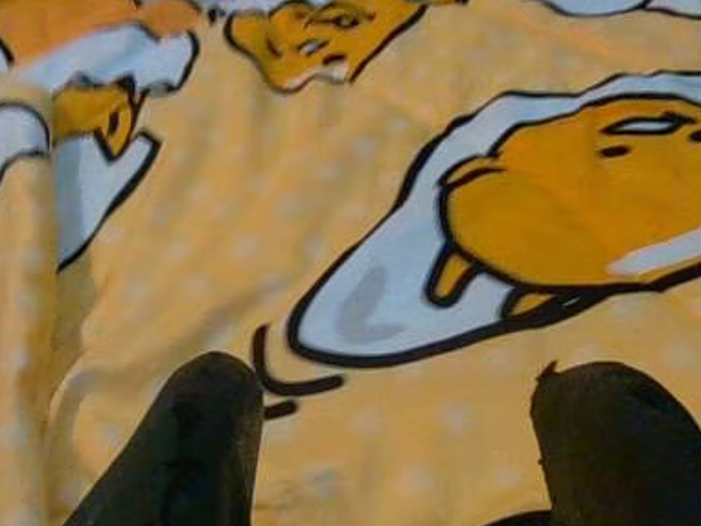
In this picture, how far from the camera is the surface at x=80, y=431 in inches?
roughly 10.4 in
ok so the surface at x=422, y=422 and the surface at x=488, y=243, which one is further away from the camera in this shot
the surface at x=488, y=243
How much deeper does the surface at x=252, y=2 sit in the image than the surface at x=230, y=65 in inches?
roughly 2.9 in
